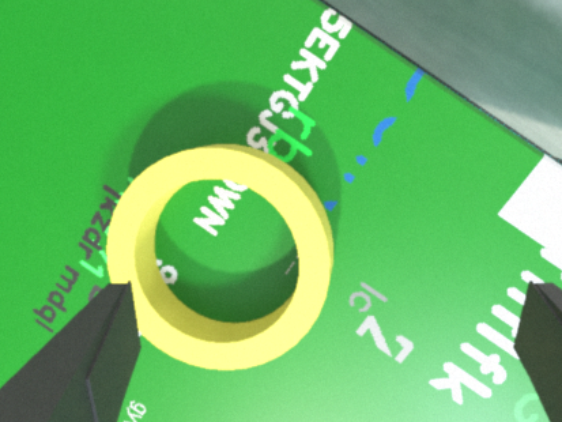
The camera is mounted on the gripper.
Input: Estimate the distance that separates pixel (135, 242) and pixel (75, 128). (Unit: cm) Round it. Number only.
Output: 7
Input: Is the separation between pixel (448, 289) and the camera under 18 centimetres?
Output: no
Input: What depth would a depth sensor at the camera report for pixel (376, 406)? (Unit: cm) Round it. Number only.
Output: 27
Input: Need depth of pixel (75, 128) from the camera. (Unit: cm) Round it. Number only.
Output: 27
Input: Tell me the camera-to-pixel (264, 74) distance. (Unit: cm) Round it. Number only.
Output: 25
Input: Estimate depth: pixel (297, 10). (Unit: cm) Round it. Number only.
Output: 24
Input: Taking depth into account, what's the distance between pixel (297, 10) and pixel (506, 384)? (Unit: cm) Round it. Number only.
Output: 20
